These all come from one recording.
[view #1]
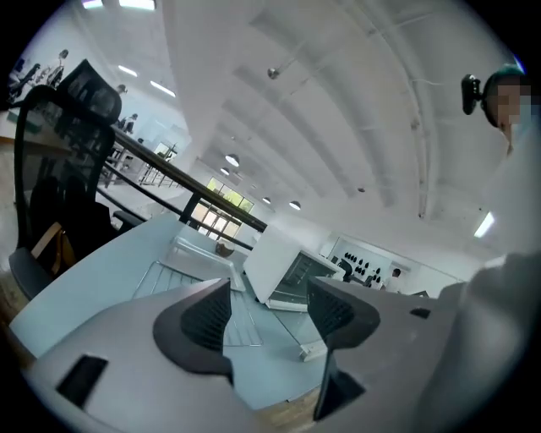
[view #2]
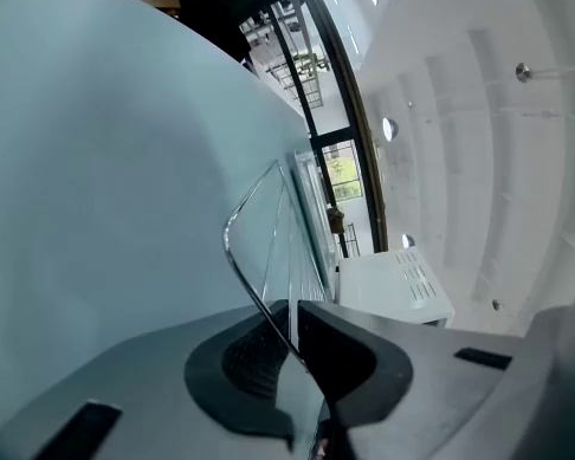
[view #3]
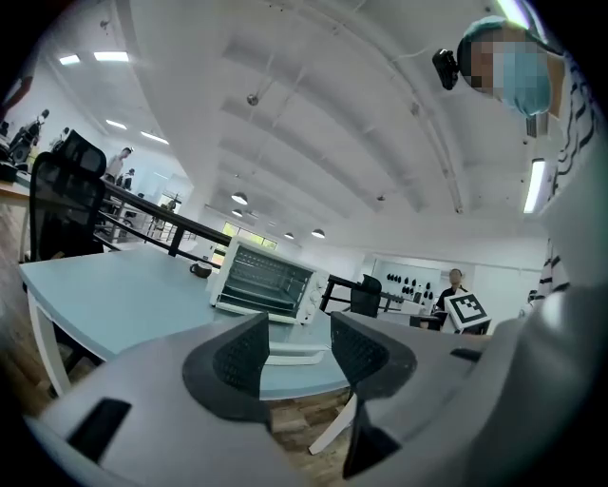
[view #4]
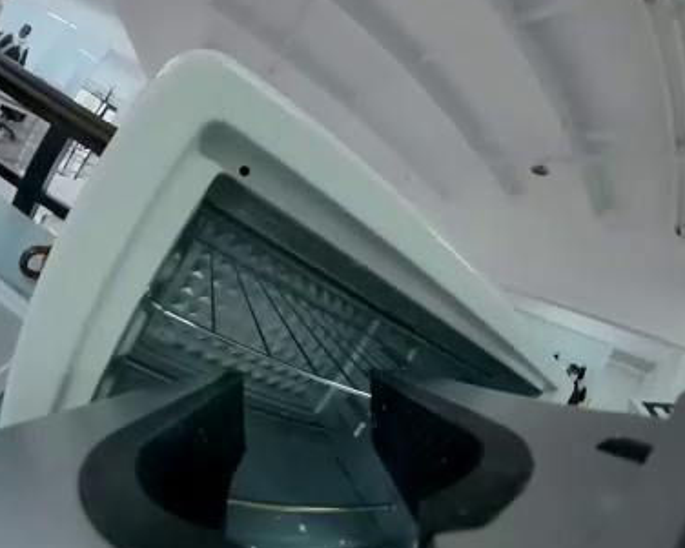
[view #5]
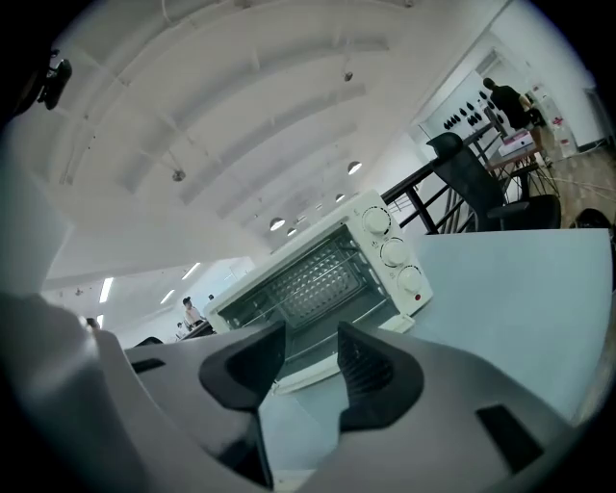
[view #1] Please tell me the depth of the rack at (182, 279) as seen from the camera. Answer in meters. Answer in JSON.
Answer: {"result_m": 0.31}
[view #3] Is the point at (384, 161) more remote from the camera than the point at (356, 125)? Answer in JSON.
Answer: {"result": true}
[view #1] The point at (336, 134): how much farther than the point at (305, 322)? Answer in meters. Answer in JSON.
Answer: {"result_m": 2.14}
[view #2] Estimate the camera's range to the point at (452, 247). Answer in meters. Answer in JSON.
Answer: {"result_m": 3.62}
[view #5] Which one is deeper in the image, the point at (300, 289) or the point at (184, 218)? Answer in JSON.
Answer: {"result": "point at (184, 218)"}
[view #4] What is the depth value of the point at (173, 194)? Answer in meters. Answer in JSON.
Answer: {"result_m": 0.06}
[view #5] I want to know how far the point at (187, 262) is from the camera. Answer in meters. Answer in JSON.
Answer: {"result_m": 2.42}
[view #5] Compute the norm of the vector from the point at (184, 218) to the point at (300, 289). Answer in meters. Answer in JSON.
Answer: {"result_m": 3.72}
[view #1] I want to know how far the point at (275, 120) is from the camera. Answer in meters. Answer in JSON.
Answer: {"result_m": 3.07}
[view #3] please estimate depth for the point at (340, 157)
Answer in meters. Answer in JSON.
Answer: {"result_m": 3.12}
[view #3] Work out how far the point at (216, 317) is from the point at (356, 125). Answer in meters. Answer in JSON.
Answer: {"result_m": 3.34}
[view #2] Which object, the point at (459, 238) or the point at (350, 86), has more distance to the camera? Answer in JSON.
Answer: {"result": "point at (459, 238)"}
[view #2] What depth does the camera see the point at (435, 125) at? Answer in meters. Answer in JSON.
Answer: {"result_m": 2.81}
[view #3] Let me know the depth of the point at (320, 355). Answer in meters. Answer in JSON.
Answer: {"result_m": 0.35}
